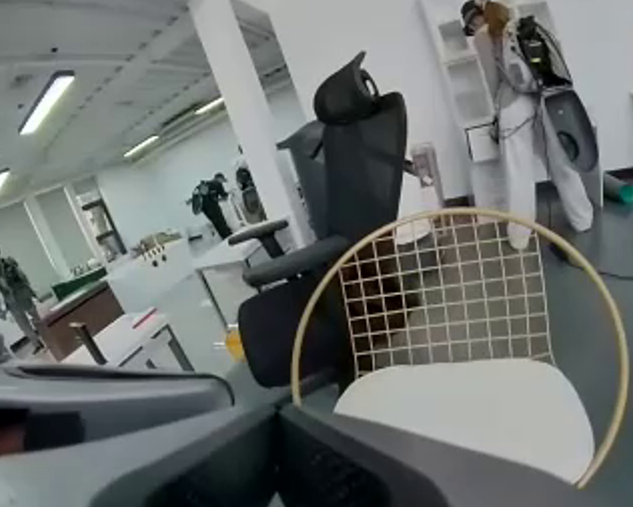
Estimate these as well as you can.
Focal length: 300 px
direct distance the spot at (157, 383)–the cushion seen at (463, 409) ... 0.50 m
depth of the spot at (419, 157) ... 2.04 m
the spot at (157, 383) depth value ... 0.09 m
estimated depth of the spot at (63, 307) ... 2.13 m
